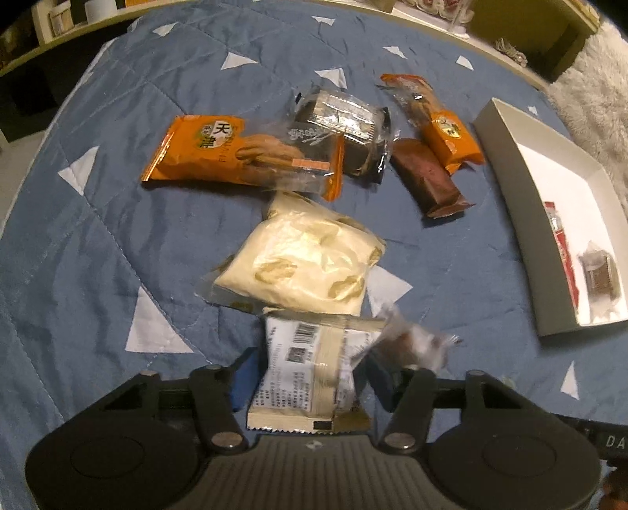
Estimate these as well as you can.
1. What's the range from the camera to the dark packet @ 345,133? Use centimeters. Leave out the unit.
19.1
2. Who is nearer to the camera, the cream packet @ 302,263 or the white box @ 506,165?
cream packet
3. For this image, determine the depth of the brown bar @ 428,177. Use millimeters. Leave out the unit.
218
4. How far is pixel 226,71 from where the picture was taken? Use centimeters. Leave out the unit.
21.7
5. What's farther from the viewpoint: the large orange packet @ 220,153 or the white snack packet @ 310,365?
large orange packet
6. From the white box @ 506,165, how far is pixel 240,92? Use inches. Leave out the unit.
10.9
